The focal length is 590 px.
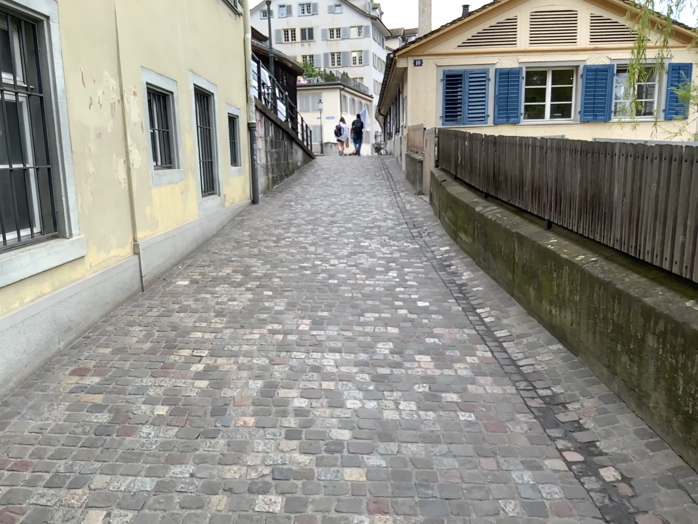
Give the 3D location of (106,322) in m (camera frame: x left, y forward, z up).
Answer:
(1.67, 4.14, -0.42)

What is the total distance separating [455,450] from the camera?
8.64ft

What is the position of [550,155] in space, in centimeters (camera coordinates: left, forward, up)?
(-144, 407, 74)

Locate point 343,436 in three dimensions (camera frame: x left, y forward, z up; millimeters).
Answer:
(-2, 2723, -809)

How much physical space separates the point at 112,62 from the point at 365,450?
3590 mm

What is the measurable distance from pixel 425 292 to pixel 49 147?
3.02 metres

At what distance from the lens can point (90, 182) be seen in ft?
13.6

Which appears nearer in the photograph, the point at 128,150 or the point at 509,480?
the point at 509,480

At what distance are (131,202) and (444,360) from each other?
296 cm

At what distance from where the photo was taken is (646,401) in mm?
2734

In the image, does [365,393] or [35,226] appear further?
[35,226]

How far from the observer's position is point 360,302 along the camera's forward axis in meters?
4.67

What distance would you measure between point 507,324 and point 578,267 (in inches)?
33.1

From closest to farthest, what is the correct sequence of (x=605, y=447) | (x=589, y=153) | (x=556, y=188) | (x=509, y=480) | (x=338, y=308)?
(x=509, y=480)
(x=605, y=447)
(x=589, y=153)
(x=556, y=188)
(x=338, y=308)

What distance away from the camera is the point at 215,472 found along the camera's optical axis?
2432 mm

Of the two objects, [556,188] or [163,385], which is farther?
[556,188]

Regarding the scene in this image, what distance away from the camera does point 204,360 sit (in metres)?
3.53

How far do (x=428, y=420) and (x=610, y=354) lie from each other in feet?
3.42

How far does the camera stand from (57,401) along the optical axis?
299cm

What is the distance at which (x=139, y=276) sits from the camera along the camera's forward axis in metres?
4.86

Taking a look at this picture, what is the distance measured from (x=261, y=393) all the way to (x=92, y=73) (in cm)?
269

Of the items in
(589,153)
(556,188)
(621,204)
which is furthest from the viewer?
(556,188)

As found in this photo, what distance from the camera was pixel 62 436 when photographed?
266 centimetres
